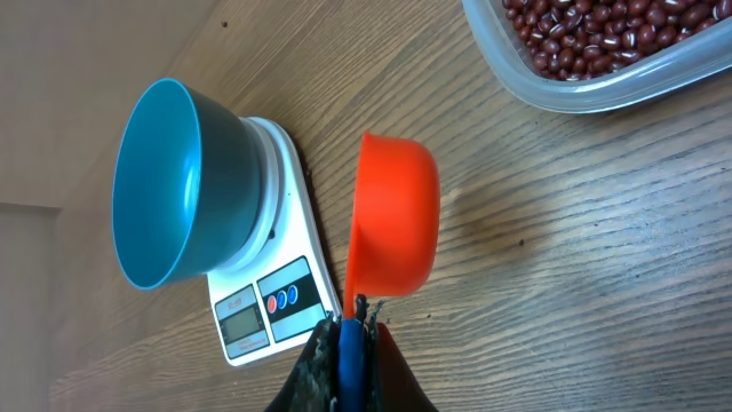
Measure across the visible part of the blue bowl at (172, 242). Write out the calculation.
Real size ≈ 13.7 cm
Edge pixels: (187, 87), (187, 277)
Size in pixels = 277 − 87 = 190 px
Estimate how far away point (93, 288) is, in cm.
67.7
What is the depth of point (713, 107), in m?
0.166
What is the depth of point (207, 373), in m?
0.404
